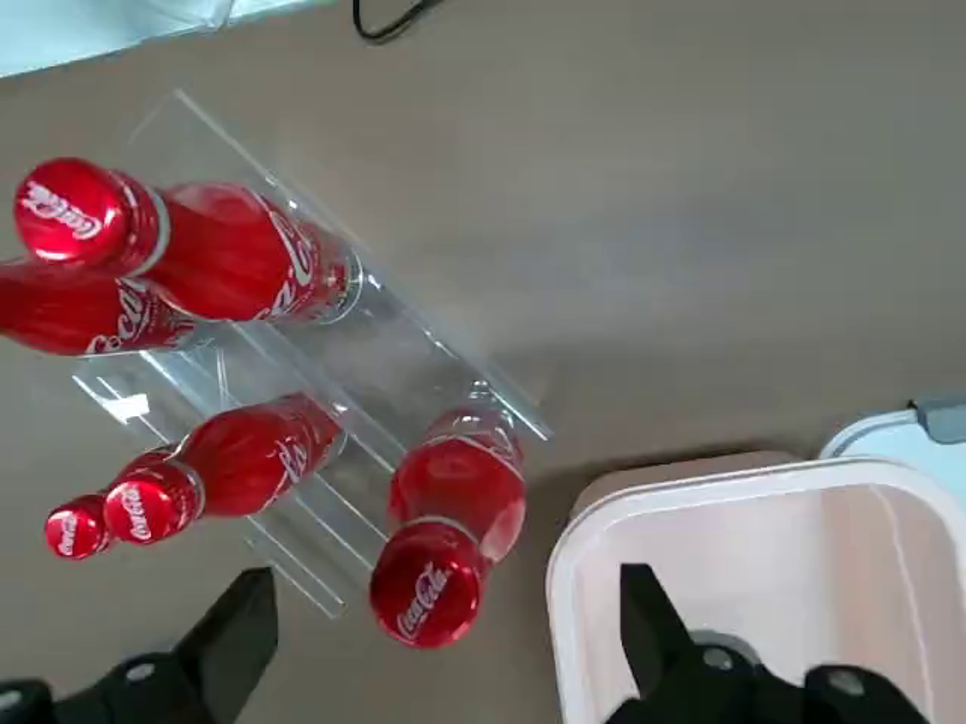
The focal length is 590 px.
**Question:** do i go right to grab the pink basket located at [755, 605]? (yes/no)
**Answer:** Yes

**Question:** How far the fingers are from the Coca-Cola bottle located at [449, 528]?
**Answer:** 1.1 cm

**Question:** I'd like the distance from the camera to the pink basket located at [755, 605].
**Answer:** 46.5 cm

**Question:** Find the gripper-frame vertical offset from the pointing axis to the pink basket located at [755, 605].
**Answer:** Down 17.3 cm

